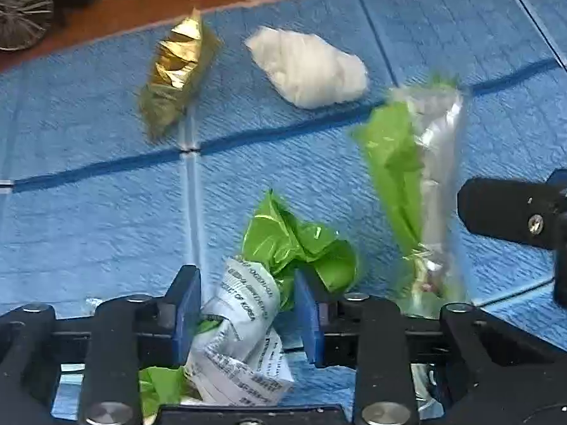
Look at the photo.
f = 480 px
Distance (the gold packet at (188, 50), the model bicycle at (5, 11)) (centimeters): 16.8
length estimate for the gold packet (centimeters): 6.4
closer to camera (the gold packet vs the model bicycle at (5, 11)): gold packet
